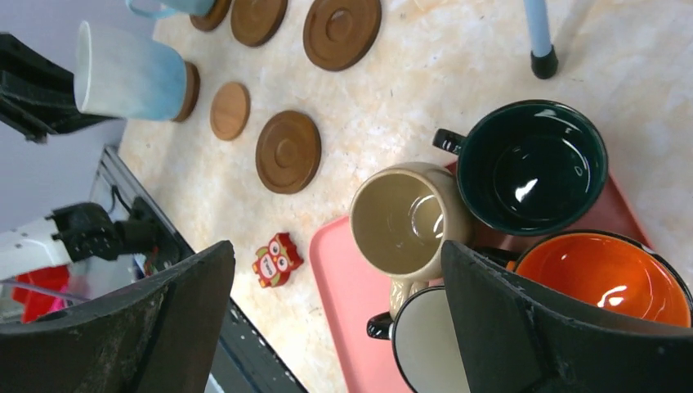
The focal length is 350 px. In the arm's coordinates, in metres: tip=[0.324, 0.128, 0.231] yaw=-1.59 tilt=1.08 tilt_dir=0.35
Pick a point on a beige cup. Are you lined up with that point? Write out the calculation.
Beige cup: at (410, 213)
Spot straight below the gripper: (470, 241)
Error right in the picture ≈ -0.040 m
Error up in the picture ≈ 0.024 m
Picture right, in the arm's axes = (cos(yaw), sin(yaw)) = (cos(-1.59), sin(-1.59)) = (-0.019, -1.000)
Picture up, in the arm's axes = (-sin(yaw), cos(yaw)) = (1.000, -0.019)
Move = error right · picture right + error up · picture up = -0.040 · (-0.019, -1.000) + 0.024 · (1.000, -0.019) = (0.025, 0.040) m
Target = tip + move = (0.324, 0.128) + (0.025, 0.040) = (0.349, 0.168) m
Length of the move = √(0.025² + 0.040²) = 0.047 m
Lined up (within 0.02 m)? 0.047 ≥ 0.02, so no
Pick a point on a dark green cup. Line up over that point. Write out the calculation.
Dark green cup: at (533, 172)
Spot straight below the gripper: (470, 241)
Error right in the picture ≈ 0.057 m
Error up in the picture ≈ 0.057 m
Picture right, in the arm's axes = (cos(yaw), sin(yaw)) = (cos(-1.59), sin(-1.59)) = (-0.019, -1.000)
Picture up, in the arm's axes = (-sin(yaw), cos(yaw)) = (1.000, -0.019)
Move = error right · picture right + error up · picture up = 0.057 · (-0.019, -1.000) + 0.057 · (1.000, -0.019) = (0.056, -0.058) m
Target = tip + move = (0.324, 0.128) + (0.056, -0.058) = (0.380, 0.070) m
Length of the move = √(0.056² + (-0.058)²) = 0.081 m
Lined up before moving (within 0.02 m)? 0.081 ≥ 0.02, so no
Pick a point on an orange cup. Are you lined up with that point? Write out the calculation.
Orange cup: at (592, 265)
Spot straight below the gripper: (470, 241)
Error right in the picture ≈ 0.094 m
Error up in the picture ≈ -0.017 m
Picture right, in the arm's axes = (cos(yaw), sin(yaw)) = (cos(-1.59), sin(-1.59)) = (-0.019, -1.000)
Picture up, in the arm's axes = (-sin(yaw), cos(yaw)) = (1.000, -0.019)
Move = error right · picture right + error up · picture up = 0.094 · (-0.019, -1.000) + (-0.017) · (1.000, -0.019) = (-0.019, -0.094) m
Target = tip + move = (0.324, 0.128) + (-0.019, -0.094) = (0.305, 0.034) m
Length of the move = √((-0.019)² + (-0.094)²) = 0.096 m
Lined up (within 0.02 m)? 0.096 ≥ 0.02, so no
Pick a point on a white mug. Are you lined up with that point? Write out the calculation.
White mug: at (419, 333)
Spot straight below the gripper: (470, 241)
Error right in the picture ≈ -0.015 m
Error up in the picture ≈ -0.066 m
Picture right, in the arm's axes = (cos(yaw), sin(yaw)) = (cos(-1.59), sin(-1.59)) = (-0.019, -1.000)
Picture up, in the arm's axes = (-sin(yaw), cos(yaw)) = (1.000, -0.019)
Move = error right · picture right + error up · picture up = -0.015 · (-0.019, -1.000) + (-0.066) · (1.000, -0.019) = (-0.066, 0.016) m
Target = tip + move = (0.324, 0.128) + (-0.066, 0.016) = (0.258, 0.144) m
Length of the move = √((-0.066)² + 0.016²) = 0.068 m
Lined up (within 0.02 m)? 0.068 ≥ 0.02, so no
